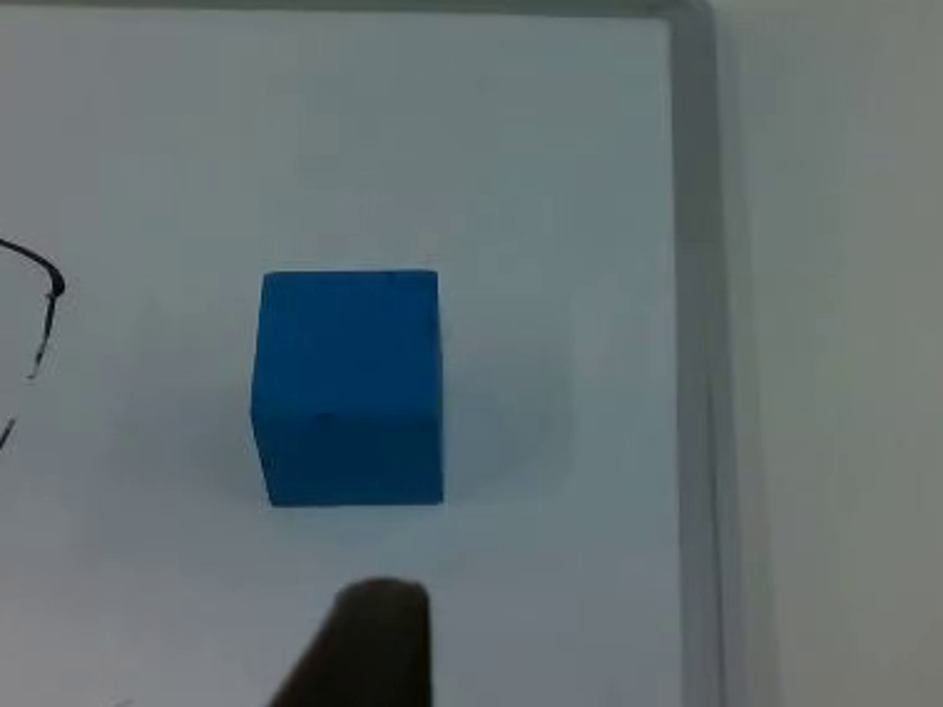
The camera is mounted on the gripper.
From the image, the width of the blue cube is estimated at 4.9 cm.
The blue cube lies at roughly 39.0 cm from the camera.
